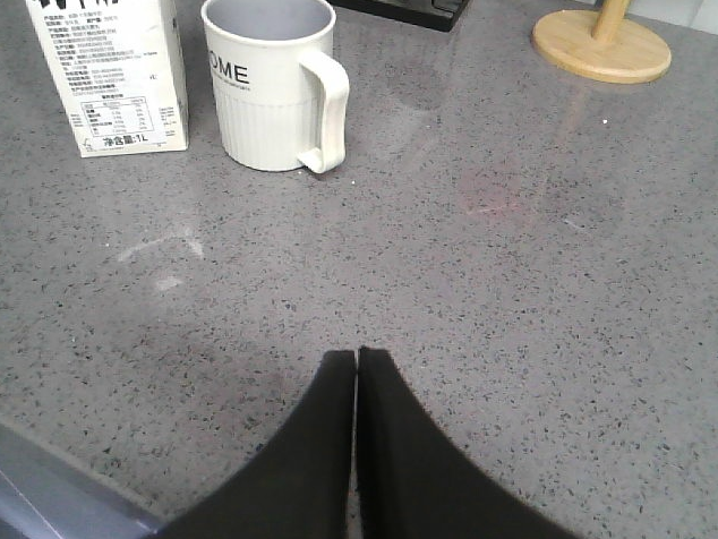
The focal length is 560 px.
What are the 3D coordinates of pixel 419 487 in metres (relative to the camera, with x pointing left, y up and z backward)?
(-0.007, -0.025, -0.066)

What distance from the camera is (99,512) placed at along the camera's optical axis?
244 mm

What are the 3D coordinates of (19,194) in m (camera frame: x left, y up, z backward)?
(0.212, 0.047, -0.348)

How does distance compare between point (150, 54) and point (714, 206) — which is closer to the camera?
point (150, 54)

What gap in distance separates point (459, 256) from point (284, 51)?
0.527ft

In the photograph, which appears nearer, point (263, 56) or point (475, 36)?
point (263, 56)

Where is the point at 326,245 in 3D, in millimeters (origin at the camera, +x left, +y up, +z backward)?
(20, 15, -342)

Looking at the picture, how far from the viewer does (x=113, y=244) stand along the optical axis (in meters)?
0.328

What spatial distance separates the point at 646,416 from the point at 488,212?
156 millimetres

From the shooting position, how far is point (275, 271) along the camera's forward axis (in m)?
0.324

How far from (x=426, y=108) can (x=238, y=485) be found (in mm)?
428

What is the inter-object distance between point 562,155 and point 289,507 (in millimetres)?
418

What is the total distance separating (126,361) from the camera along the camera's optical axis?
0.277 meters

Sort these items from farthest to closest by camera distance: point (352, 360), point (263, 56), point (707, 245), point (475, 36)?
point (475, 36)
point (707, 245)
point (263, 56)
point (352, 360)

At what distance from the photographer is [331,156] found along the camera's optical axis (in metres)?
0.364

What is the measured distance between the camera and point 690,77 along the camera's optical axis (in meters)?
0.534

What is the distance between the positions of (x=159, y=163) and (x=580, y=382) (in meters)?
0.297

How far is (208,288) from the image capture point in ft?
1.023

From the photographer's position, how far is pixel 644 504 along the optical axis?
250mm

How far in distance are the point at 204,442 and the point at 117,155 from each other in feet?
0.736

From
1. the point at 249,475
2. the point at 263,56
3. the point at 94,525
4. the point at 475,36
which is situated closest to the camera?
the point at 249,475

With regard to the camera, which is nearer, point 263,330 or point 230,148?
point 263,330

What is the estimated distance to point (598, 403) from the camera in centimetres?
28.3
